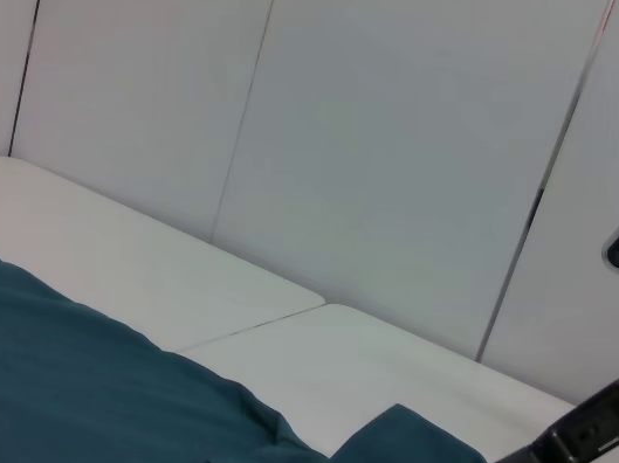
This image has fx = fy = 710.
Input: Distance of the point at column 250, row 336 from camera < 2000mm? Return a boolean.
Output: True
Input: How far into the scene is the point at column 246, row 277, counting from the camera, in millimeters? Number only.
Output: 869
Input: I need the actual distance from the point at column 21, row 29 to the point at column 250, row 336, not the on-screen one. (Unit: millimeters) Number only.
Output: 664
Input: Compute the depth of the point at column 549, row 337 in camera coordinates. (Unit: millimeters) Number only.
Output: 798
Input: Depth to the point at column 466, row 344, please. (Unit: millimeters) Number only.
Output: 835
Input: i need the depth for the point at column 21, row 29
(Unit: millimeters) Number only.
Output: 1058
